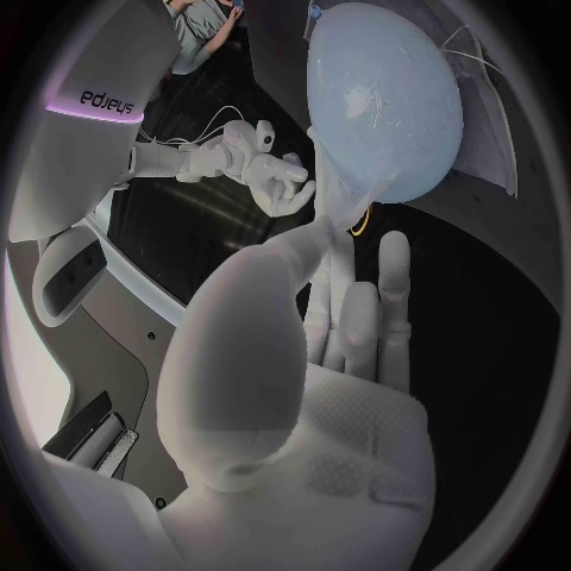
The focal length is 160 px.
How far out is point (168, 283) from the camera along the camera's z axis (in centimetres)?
129.4

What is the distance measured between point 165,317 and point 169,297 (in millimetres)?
172

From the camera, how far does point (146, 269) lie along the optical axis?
1189mm

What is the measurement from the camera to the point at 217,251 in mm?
1204

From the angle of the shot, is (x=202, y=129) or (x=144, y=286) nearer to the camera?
(x=202, y=129)

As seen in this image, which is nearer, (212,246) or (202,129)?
(202,129)

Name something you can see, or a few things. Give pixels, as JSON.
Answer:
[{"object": "balloon", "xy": [381, 96]}]

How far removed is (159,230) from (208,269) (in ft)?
1.660

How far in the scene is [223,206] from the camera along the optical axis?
41.44 inches

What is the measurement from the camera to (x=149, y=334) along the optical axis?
102.4 centimetres

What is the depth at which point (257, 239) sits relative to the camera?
3.887ft

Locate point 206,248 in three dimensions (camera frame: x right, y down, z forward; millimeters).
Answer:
(-646, -245, 1181)

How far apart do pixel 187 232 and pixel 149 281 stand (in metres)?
0.615

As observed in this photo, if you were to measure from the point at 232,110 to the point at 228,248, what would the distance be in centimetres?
80.3

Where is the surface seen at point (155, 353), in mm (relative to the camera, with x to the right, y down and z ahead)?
(-1066, 436, 1003)

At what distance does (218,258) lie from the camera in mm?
1233

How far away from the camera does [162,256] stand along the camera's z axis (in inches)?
45.56
